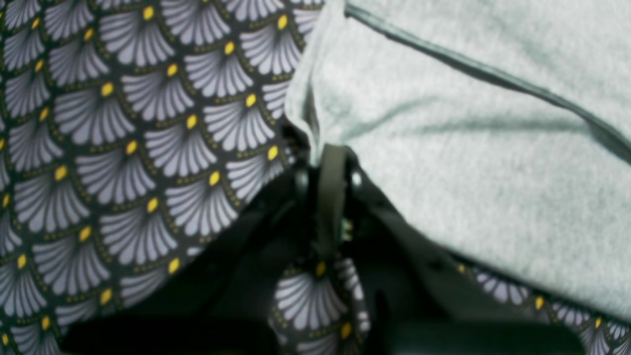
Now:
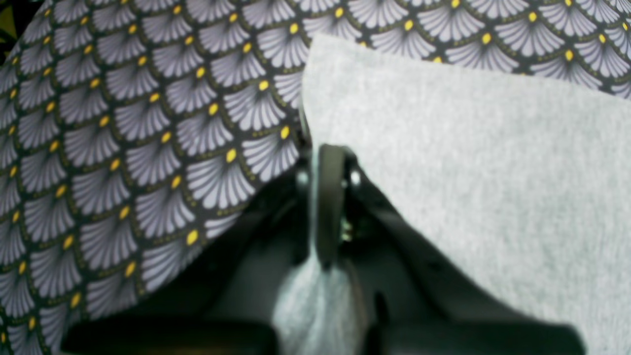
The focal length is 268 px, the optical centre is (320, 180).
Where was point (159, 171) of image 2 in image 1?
[71, 25]
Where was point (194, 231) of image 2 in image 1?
[109, 86]
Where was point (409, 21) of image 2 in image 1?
out of view
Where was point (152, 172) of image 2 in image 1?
[62, 26]
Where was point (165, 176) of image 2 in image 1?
[77, 31]
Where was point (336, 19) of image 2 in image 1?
out of view
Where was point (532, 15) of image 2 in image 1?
out of view
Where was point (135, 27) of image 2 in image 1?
out of view
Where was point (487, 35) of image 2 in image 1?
out of view
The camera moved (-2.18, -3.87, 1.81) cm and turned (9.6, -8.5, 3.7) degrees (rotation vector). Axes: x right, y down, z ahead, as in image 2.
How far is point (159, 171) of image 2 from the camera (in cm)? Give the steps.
Same point in image 1: (71, 25)
Lens distortion: small
Corrected for the turn = (71, 25) rotated by (-9.6, 8.5, -3.7) degrees = (143, 105)
Disparity in y = 105 - 171 = -66 px
Pixels from centre = 105 - 180 = -75 px
Depth = (focal length * move down - pixels from centre * move ahead) / disparity = (268 * (-3.87) - (-75) * 1.81) / (-66) = (-1037.16 - (-135.75)) / (-66) = -901.41 / (-66) = 13.7 cm
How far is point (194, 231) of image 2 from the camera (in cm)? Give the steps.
Same point in image 1: (109, 86)
Lens distortion: small
Corrected for the turn = (109, 86) rotated by (-9.6, 8.5, -3.7) degrees = (170, 151)
Disparity in y = 151 - 231 = -80 px
Pixels from centre = 151 - 180 = -29 px
Depth = (focal length * move down - pixels from centre * move ahead) / disparity = (268 * (-3.87) - (-29) * 1.81) / (-80) = (-1037.16 - (-52.49)) / (-80) = -984.67 / (-80) = 12.3 cm
